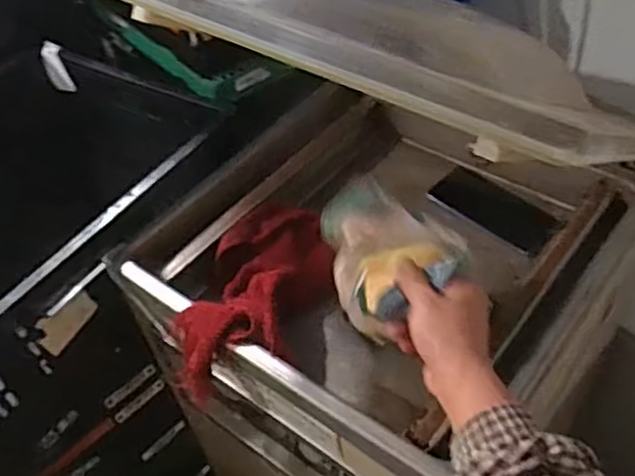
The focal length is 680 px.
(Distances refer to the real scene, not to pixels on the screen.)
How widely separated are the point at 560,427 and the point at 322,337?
0.345 m

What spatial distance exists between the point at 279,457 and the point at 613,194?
0.513 meters

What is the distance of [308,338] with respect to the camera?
2.494 feet

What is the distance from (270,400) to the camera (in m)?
0.714

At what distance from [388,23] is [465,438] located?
383 millimetres

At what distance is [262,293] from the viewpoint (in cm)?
71.6

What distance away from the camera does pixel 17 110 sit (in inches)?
41.32

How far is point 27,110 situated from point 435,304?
0.797 m

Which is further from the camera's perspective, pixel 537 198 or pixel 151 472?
pixel 151 472

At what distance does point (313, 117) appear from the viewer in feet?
3.133

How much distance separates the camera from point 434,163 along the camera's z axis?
36.45 inches

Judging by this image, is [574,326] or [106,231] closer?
[574,326]

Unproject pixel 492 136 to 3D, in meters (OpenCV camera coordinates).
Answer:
(0.117, -0.067, 0.448)

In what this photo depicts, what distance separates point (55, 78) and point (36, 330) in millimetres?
471

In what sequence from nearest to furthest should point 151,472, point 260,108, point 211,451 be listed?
1. point 260,108
2. point 151,472
3. point 211,451

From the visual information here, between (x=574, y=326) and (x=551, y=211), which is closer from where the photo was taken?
(x=574, y=326)

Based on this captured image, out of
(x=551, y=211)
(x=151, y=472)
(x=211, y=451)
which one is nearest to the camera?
(x=551, y=211)

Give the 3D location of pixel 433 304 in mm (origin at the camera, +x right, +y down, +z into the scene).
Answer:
(88, 51, 511)

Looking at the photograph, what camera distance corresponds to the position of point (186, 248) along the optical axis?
821 mm

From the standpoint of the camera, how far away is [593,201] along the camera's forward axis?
2.542ft

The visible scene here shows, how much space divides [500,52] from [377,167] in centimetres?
34.2

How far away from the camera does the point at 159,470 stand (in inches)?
41.74

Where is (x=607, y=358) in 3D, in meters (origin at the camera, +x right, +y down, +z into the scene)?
(0.457, 0.190, 1.049)
